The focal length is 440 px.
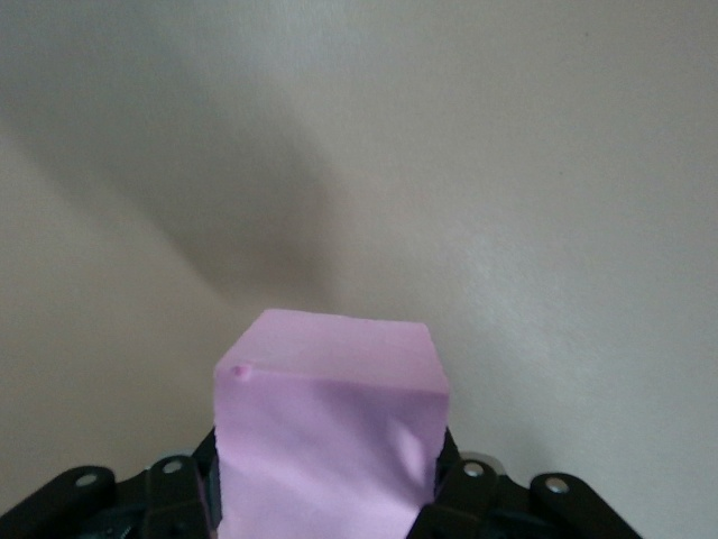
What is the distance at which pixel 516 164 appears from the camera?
0.802 feet

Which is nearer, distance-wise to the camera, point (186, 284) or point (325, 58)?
point (325, 58)

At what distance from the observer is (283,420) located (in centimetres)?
11.3

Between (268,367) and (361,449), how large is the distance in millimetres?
33

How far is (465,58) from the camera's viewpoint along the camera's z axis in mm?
228

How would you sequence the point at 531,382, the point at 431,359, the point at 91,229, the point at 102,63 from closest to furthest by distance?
the point at 431,359 < the point at 102,63 < the point at 91,229 < the point at 531,382

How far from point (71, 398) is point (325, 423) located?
0.251 metres

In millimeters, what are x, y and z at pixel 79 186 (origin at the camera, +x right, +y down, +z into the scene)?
(-159, -49, 242)

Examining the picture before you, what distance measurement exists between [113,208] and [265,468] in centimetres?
19.6

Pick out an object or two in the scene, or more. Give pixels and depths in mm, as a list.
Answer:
- pink block [332,439]: 114 mm

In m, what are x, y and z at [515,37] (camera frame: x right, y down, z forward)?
(0.080, -0.124, 0.225)

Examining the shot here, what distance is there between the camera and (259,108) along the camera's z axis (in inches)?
9.15

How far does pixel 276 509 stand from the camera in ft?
0.390

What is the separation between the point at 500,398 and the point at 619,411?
8.5 centimetres

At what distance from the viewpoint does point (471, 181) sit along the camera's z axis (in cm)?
24.7

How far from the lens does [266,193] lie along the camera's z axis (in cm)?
24.6

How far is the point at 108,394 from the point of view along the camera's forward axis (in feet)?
0.925

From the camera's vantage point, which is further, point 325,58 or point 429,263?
point 429,263
